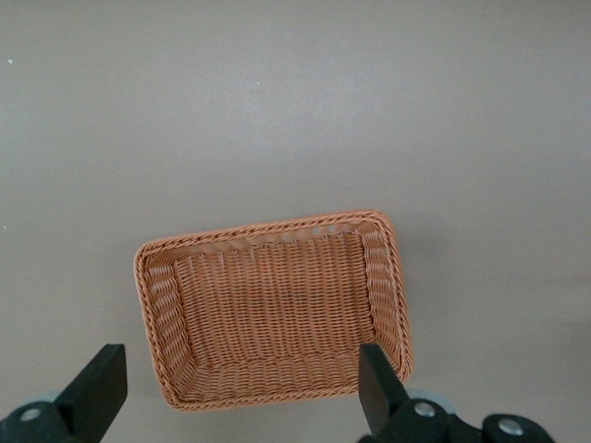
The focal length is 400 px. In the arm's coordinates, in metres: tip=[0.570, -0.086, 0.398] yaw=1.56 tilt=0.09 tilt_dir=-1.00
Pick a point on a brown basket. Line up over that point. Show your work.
Brown basket: pixel (259, 311)
Where the gripper would land: (281, 209)
Gap right in the picture ≈ -0.033 m
Gap up in the picture ≈ -0.147 m
Picture right, in the arm's axes = (cos(yaw), sin(yaw)) = (cos(1.56), sin(1.56)) = (0.011, 1.000)
Picture up, in the arm's axes = (-sin(yaw), cos(yaw)) = (-1.000, 0.011)
Move = gap right × picture right + gap up × picture up = -0.033 × (0.011, 1.000) + (-0.147) × (-1.000, 0.011) = (0.147, -0.035) m
New position = tip + move = (0.570, -0.086) + (0.147, -0.035) = (0.717, -0.121) m
Length of the move = √(0.147² + (-0.035)²) = 0.151 m
Lined up already (within 0.02 m)? 0.151 ≥ 0.02, so no
